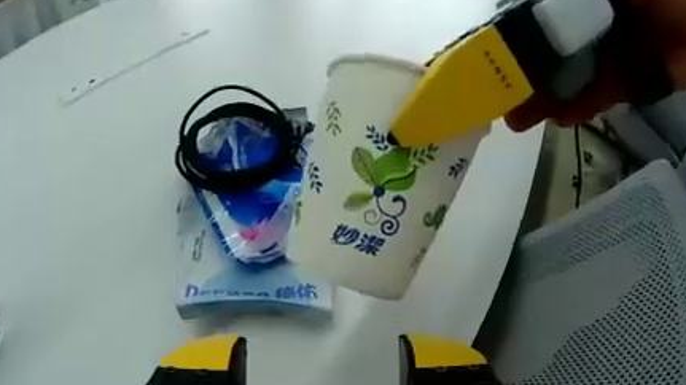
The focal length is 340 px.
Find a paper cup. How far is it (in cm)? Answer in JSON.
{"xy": [374, 201], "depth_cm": 10.9}
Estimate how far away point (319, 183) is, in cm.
11.8
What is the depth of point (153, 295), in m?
0.218
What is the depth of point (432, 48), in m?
0.534
